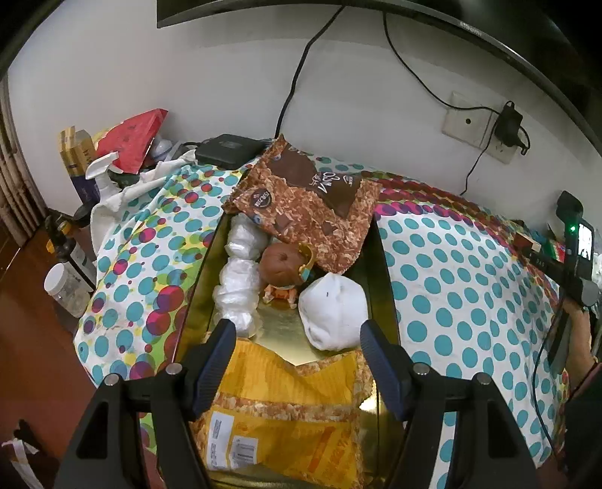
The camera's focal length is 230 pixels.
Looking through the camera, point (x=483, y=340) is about 19.4 cm away.
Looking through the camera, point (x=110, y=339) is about 17.7 cm away.
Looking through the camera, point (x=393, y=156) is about 38.5 cm away.
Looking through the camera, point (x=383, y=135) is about 36.1 cm away.
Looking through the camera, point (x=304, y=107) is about 36.3 cm away.
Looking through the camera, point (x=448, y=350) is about 19.2 cm away.
